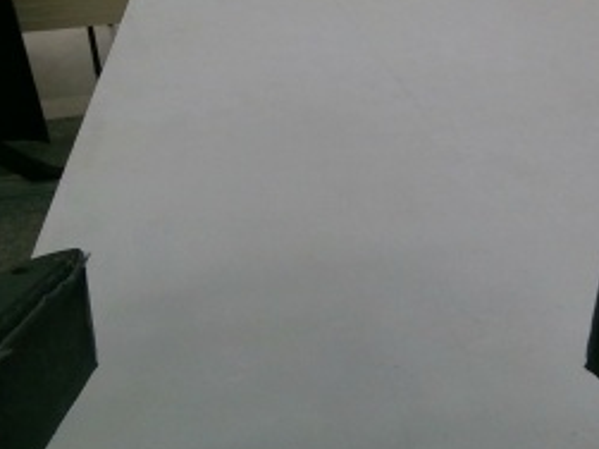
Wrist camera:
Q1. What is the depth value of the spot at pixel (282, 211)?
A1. 7.5 in

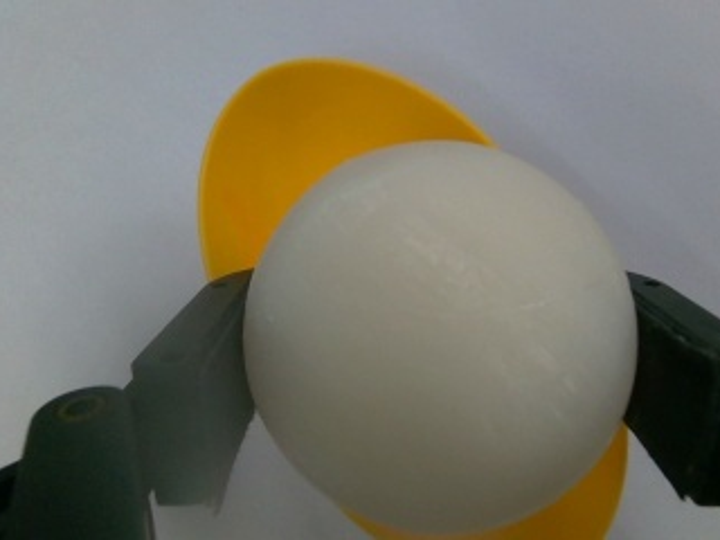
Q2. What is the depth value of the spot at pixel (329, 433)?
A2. 2.7 in

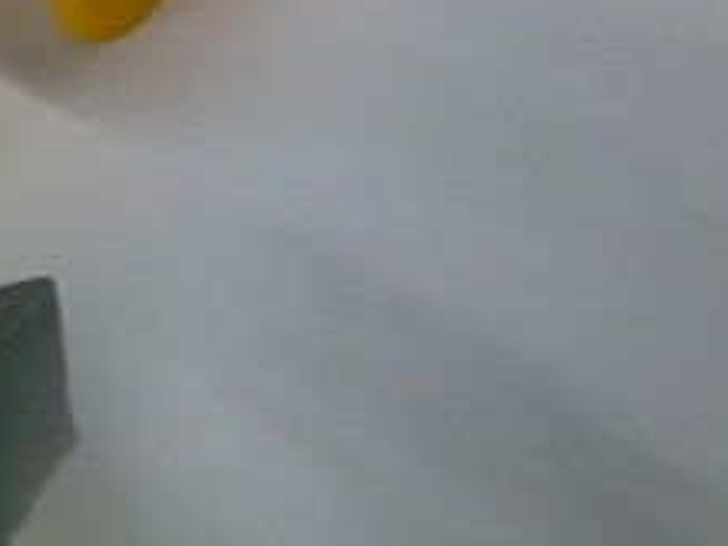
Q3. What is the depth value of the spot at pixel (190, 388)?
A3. 6.0 in

